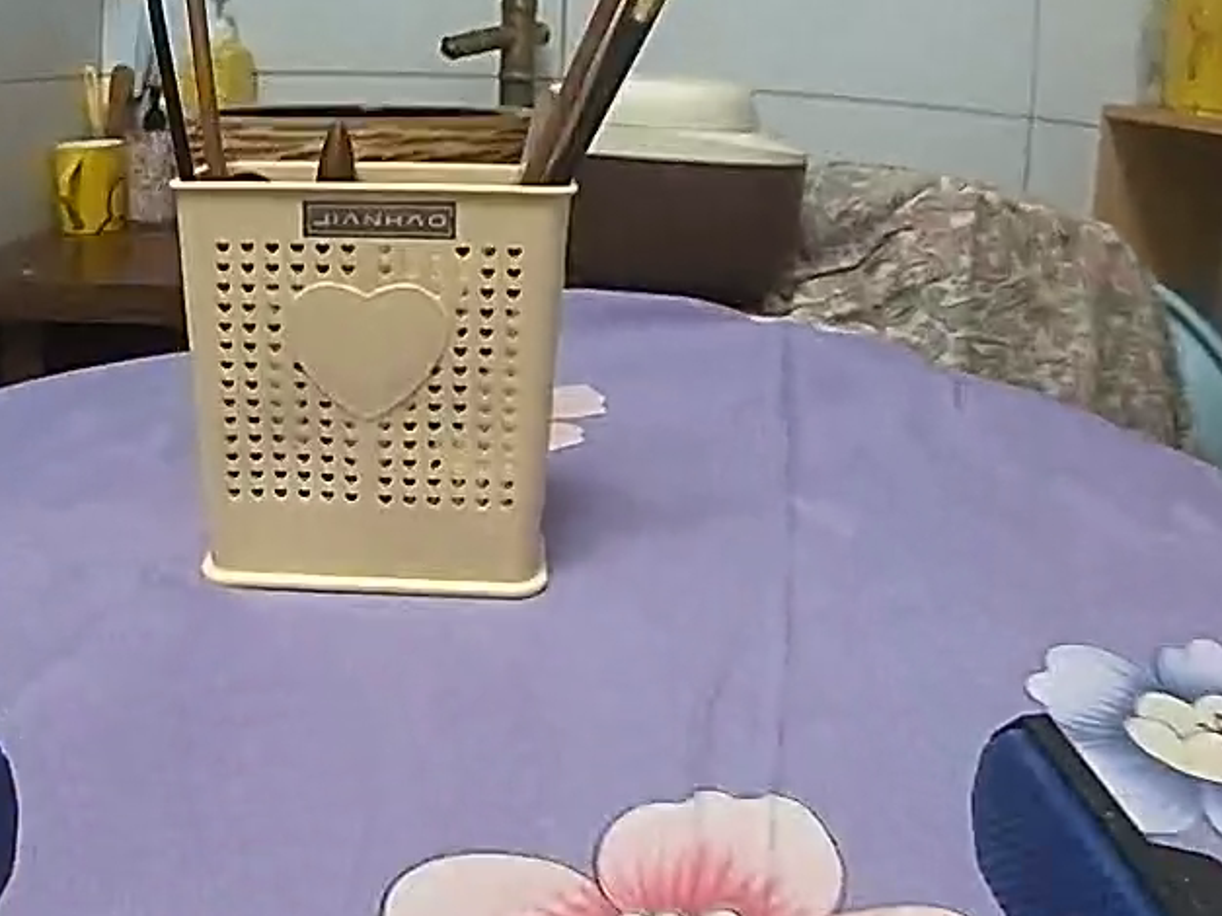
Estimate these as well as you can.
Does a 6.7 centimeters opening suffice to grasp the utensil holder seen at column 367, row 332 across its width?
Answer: no
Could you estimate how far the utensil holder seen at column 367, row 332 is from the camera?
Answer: The depth is 16.6 inches.
